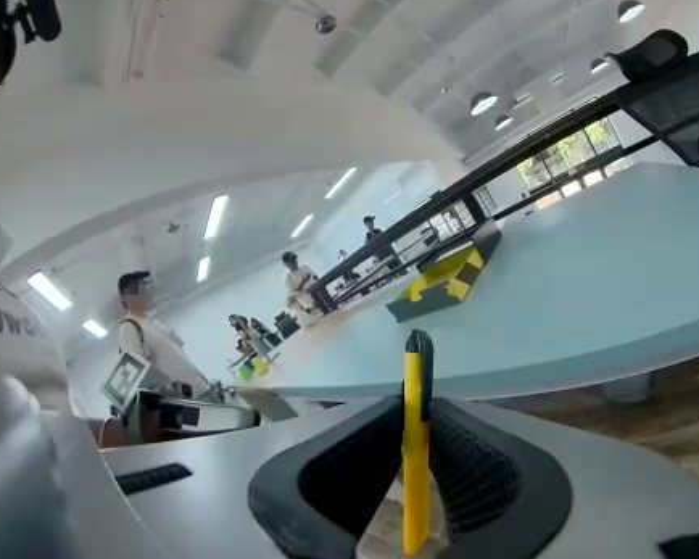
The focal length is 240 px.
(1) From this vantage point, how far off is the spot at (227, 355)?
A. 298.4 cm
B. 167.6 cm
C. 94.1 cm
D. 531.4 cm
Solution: D.
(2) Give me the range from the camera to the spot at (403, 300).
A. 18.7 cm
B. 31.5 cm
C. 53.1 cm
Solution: C.
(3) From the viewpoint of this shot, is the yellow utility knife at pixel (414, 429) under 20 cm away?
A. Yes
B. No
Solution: A.
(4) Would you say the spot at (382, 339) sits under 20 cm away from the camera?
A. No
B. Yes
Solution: A.
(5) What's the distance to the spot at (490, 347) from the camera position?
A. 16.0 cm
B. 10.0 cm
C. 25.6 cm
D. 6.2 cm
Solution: C.
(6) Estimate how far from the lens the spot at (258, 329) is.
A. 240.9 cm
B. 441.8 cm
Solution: B.
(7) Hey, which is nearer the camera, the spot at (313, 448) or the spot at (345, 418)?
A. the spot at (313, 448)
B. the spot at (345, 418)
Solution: A.
